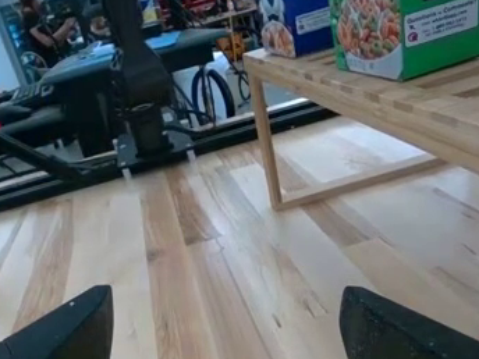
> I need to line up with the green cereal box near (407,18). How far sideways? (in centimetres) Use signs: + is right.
8.9
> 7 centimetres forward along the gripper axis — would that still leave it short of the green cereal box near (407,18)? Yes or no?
yes
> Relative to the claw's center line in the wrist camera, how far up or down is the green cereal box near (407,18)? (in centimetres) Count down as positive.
-7.4
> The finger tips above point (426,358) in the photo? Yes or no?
yes
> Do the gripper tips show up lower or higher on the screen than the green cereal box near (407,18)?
lower
